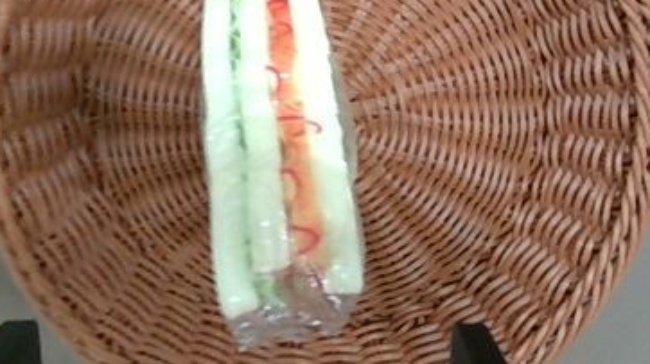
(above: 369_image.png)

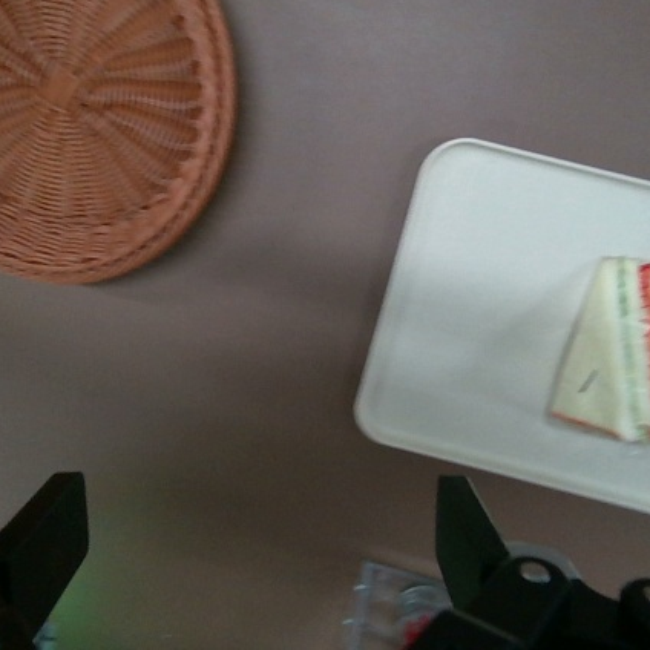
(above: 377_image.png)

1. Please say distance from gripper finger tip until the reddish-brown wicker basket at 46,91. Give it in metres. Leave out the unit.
0.422
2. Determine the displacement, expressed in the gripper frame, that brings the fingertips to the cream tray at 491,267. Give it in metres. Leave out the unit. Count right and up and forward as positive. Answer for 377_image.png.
0.159, 0.018, 0.320
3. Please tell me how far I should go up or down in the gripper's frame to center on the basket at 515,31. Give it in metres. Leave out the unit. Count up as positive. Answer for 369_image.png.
0.062
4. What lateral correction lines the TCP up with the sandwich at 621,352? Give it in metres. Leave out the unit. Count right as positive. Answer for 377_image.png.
0.233
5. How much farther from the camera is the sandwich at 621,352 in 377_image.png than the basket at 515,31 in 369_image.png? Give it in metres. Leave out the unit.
0.096
